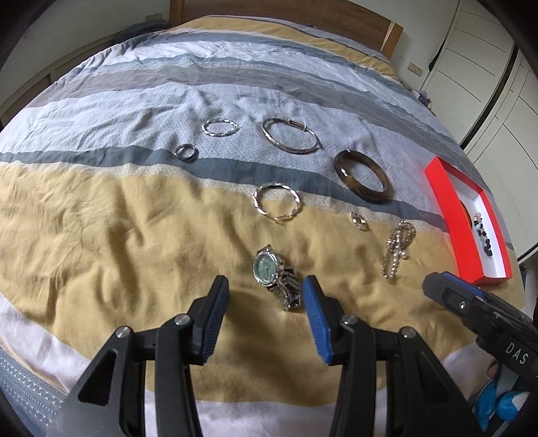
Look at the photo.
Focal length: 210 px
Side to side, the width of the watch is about two centimetres.
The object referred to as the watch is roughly four centimetres long.
